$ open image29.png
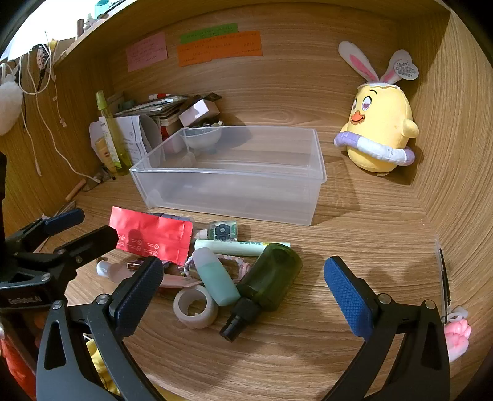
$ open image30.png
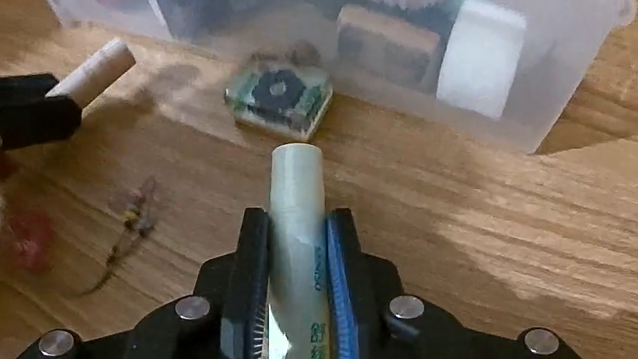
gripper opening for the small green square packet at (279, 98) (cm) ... 4.0
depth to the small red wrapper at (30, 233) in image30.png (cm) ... 15.2
